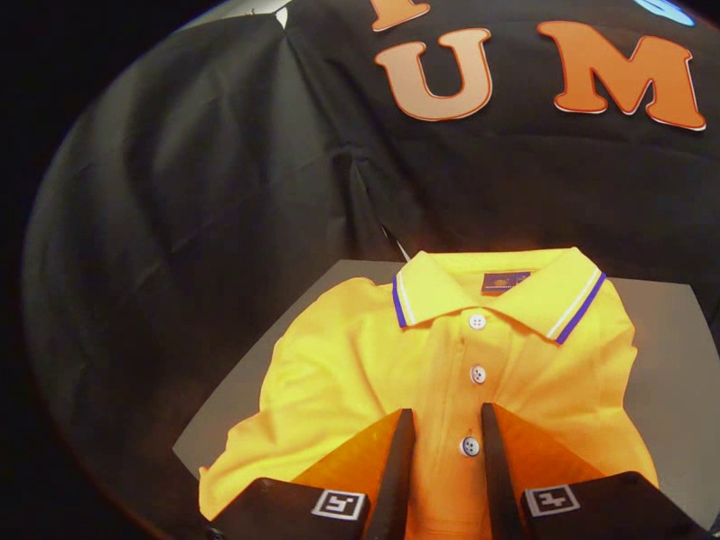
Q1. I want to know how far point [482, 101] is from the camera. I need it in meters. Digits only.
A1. 0.592

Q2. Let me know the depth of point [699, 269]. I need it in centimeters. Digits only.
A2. 38.6

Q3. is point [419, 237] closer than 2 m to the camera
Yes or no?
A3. yes

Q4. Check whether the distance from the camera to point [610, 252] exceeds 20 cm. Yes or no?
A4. yes

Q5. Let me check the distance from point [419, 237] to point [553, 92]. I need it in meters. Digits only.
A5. 0.701

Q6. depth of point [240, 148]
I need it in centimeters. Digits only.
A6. 70.4

